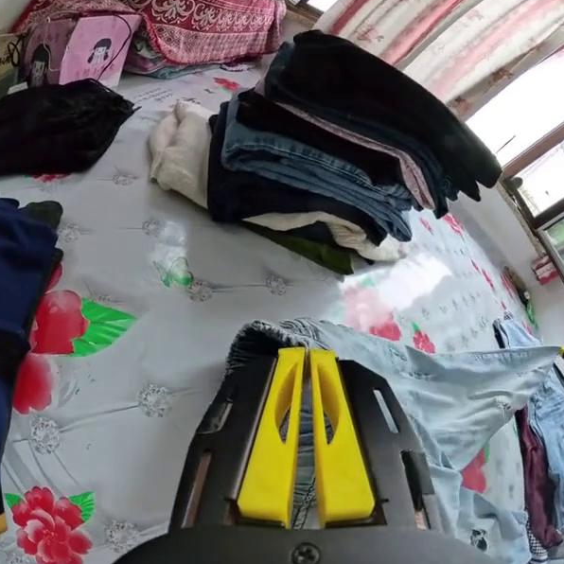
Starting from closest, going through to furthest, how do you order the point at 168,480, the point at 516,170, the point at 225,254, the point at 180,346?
the point at 168,480 < the point at 180,346 < the point at 225,254 < the point at 516,170

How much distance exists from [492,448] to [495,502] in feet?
0.491

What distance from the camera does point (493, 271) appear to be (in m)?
1.538

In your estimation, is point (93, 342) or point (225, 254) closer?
point (93, 342)

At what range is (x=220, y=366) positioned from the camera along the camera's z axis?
0.299 meters

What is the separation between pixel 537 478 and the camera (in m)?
0.453

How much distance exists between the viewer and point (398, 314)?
547 millimetres

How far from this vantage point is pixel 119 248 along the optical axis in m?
0.325

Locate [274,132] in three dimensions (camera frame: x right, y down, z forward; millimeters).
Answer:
(-15, -217, 365)

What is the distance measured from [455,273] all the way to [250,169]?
940 millimetres

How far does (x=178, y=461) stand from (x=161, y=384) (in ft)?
0.270

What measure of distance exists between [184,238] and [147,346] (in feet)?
0.572

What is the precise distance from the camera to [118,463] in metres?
0.188

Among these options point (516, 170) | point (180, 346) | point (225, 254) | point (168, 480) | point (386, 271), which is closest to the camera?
point (168, 480)

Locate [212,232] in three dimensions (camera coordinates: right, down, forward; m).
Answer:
(-0.109, -0.080, 0.418)

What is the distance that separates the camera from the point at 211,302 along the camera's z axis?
0.346 m

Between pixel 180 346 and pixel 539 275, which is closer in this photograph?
pixel 180 346

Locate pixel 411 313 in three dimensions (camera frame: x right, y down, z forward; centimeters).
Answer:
(30.4, 6.5, 57.7)

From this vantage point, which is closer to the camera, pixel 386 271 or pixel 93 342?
pixel 93 342

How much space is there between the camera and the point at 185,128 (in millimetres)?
485

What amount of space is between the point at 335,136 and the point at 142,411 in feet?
1.406

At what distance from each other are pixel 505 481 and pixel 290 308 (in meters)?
0.778

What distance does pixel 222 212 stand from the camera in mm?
400
